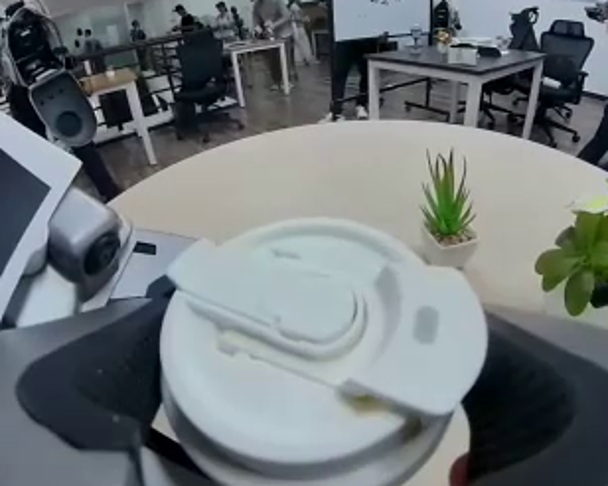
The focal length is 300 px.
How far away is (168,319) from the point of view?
0.245ft

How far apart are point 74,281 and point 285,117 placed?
3.007 meters

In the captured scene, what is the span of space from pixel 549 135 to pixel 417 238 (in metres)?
2.633

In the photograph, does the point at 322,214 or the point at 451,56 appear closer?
the point at 322,214

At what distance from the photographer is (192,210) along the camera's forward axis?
0.461m

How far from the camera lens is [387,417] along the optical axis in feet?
0.199

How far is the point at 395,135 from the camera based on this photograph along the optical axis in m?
0.620

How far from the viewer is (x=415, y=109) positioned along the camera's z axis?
2.619 meters

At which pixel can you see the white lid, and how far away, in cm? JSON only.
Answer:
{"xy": [314, 340], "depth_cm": 6.7}

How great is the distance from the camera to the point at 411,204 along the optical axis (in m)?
0.427

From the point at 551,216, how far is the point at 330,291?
45.9cm

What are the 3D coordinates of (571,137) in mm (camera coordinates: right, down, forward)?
(2422, -792, 2008)

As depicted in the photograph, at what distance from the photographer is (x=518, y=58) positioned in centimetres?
135.4

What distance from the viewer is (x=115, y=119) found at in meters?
2.532

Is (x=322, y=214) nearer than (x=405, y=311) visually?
No

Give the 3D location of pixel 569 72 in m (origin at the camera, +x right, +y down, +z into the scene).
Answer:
(2.313, -1.300, 1.732)

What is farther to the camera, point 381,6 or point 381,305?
point 381,6

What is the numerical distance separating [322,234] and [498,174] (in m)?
0.511
